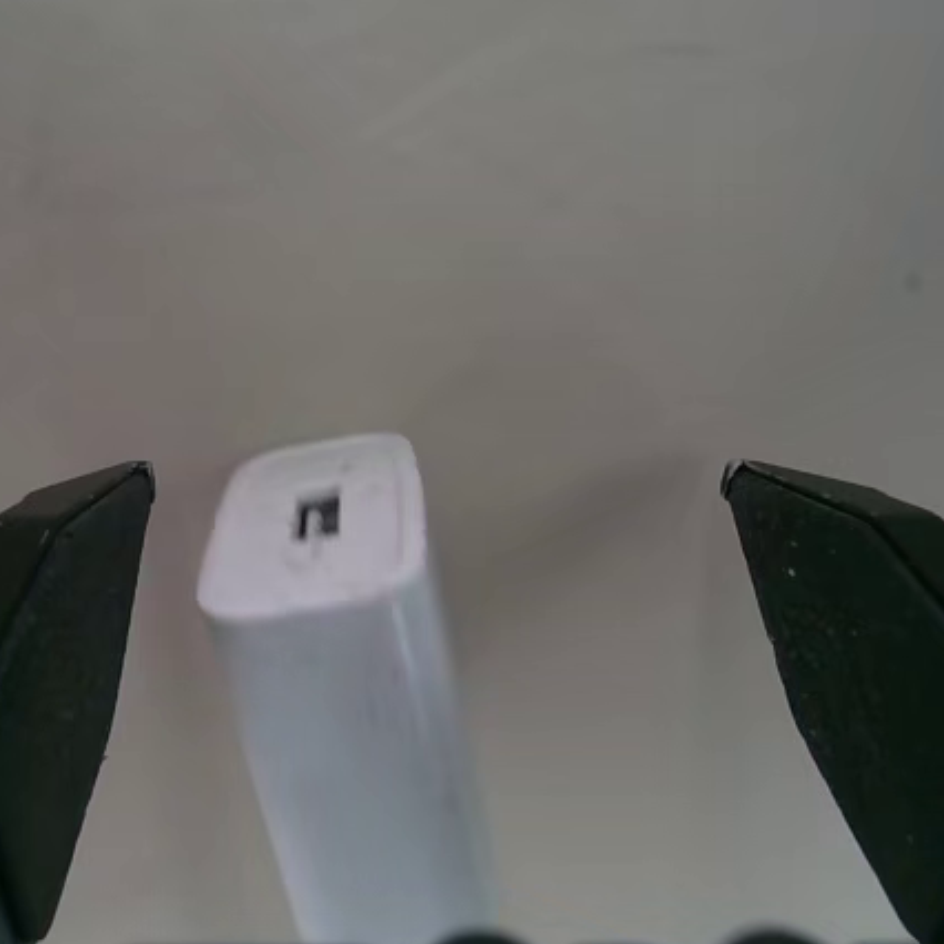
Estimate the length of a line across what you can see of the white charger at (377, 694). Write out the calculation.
True size ≈ 2.2 cm
Edges: (239, 720), (453, 681)
Size in pixels = √((453 - 239)² + (720 - 681)²) = 218 px
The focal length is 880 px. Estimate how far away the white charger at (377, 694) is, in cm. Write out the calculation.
Distance = focal length · true size / size in pixels = 880 · 2.2 / 218 = 8.9 cm
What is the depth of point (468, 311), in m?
0.105
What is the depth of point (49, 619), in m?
0.072
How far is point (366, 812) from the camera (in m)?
0.090
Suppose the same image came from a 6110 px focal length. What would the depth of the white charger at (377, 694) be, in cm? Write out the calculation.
Distance = focal length · true size / size in pixels = 6110 · 2.2 / 218 = 61.7 cm
